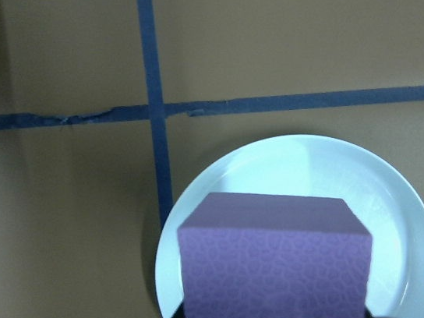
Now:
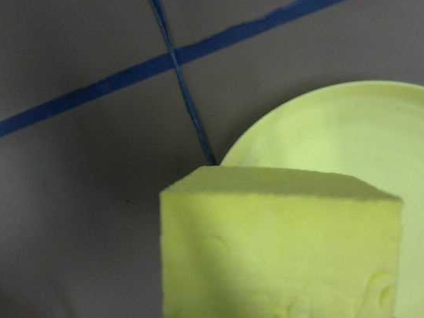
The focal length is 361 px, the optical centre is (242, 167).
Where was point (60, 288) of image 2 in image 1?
out of view
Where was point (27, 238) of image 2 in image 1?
out of view
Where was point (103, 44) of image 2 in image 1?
out of view
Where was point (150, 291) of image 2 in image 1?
out of view
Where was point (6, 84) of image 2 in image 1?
out of view
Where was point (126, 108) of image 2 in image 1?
out of view
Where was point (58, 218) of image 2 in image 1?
out of view
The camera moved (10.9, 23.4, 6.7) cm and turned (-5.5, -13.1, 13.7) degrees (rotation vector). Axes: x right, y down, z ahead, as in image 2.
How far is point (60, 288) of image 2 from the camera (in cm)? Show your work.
Same point in image 1: out of view, so can't triangulate
Estimated depth: about 28.0 cm
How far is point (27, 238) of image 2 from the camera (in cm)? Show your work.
Same point in image 1: out of view, so can't triangulate
Estimated depth: about 27.4 cm
